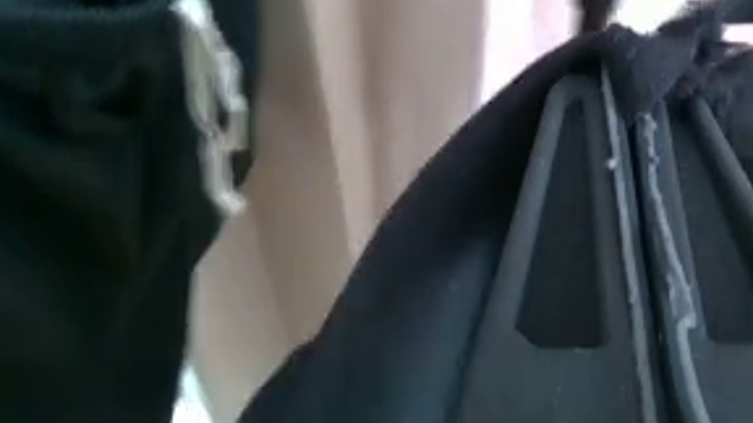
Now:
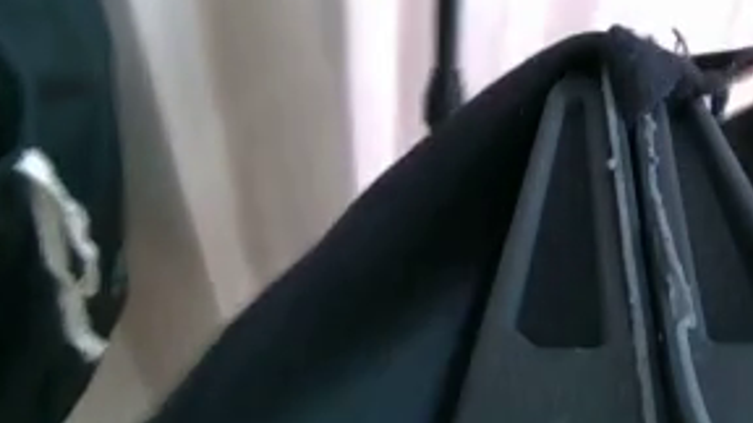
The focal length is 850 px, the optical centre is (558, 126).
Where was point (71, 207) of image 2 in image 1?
[223, 55]
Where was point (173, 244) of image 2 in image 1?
[301, 110]
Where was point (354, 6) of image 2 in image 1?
out of view
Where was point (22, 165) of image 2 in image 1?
[178, 5]
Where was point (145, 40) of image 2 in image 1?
out of view
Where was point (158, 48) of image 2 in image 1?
out of view
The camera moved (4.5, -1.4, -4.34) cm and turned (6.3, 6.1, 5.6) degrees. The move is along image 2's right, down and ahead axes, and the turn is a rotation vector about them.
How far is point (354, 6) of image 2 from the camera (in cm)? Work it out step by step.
Match in image 1: out of view, so can't triangulate
Estimated depth ≈ 76.4 cm
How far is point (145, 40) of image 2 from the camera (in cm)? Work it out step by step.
Match in image 1: out of view, so can't triangulate
Estimated depth ≈ 64.1 cm
